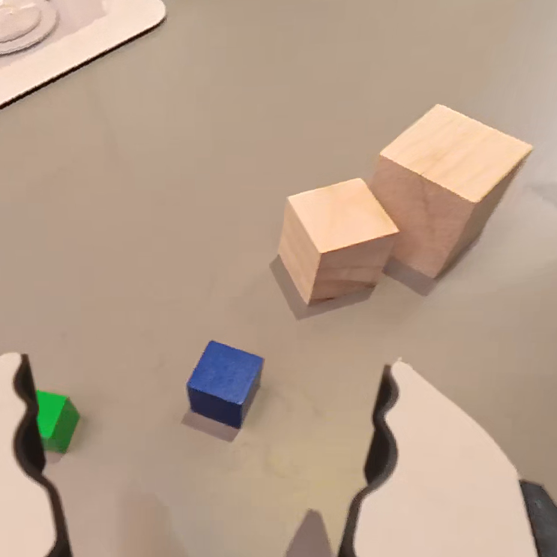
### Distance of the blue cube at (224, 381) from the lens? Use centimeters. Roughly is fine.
20

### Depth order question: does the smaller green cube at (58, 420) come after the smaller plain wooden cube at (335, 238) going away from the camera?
no

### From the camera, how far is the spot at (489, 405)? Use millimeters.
227

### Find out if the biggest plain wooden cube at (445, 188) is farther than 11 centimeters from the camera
yes

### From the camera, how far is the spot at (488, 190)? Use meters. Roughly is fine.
0.24

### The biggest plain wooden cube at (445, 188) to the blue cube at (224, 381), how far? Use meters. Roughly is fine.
0.13

